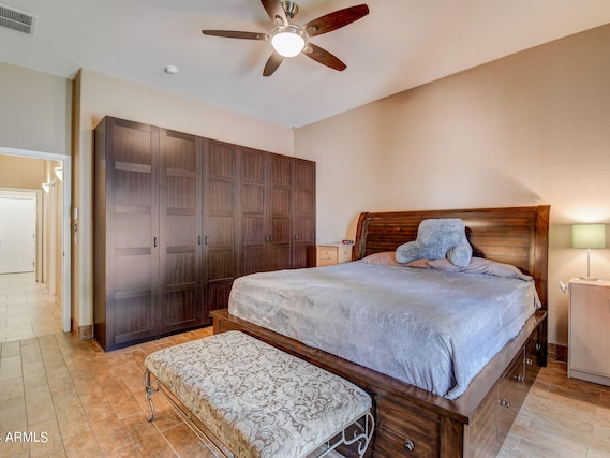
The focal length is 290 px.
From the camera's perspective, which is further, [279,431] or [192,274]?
[192,274]

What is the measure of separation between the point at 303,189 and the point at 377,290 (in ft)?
10.5

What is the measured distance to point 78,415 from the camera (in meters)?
2.06

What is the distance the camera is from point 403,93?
3990 millimetres

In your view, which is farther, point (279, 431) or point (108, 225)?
point (108, 225)

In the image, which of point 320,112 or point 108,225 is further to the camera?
point 320,112

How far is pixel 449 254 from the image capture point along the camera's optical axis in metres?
3.11

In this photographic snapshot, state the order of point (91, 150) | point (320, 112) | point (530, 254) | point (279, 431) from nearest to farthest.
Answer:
point (279, 431) < point (530, 254) < point (91, 150) < point (320, 112)

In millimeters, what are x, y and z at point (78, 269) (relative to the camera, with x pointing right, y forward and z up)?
(-2616, 3501, -473)

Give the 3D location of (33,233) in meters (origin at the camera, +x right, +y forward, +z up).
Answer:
(-7.26, 8.14, -0.12)

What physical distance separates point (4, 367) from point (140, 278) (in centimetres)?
128

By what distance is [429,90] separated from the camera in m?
3.73

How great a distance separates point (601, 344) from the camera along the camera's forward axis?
2.34m

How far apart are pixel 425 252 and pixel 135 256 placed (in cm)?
320

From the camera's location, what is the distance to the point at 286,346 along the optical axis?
2.00 meters

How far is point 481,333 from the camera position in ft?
5.17

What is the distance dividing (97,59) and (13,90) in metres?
1.00

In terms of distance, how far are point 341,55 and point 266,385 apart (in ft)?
10.3

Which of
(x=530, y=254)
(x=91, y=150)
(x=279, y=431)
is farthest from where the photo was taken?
(x=91, y=150)

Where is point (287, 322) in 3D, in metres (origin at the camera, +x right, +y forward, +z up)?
(-0.12, 2.10, -0.66)

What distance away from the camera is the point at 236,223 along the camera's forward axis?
4.15 metres

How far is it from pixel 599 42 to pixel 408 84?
1.78 meters

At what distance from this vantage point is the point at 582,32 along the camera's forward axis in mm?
2694
